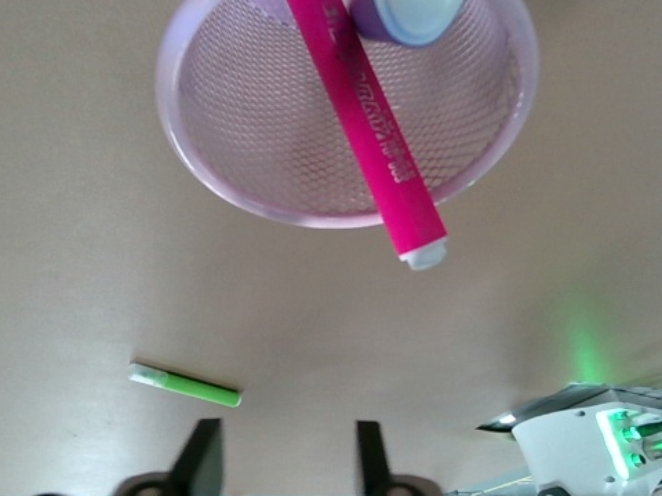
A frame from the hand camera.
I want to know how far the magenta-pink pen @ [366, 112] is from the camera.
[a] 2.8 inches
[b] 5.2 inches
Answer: b
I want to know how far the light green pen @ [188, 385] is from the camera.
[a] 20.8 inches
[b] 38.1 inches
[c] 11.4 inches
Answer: a
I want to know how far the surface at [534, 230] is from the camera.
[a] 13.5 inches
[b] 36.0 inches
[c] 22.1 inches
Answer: a
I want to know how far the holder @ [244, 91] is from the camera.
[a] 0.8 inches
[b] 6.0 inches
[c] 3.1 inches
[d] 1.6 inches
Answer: b
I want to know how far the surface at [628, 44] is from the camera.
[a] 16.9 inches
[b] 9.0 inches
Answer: b
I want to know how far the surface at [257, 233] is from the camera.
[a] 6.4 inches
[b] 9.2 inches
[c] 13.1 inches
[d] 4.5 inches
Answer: c
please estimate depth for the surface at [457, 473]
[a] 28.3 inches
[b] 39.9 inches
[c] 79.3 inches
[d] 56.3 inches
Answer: b
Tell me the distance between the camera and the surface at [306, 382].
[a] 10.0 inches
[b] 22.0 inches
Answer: b
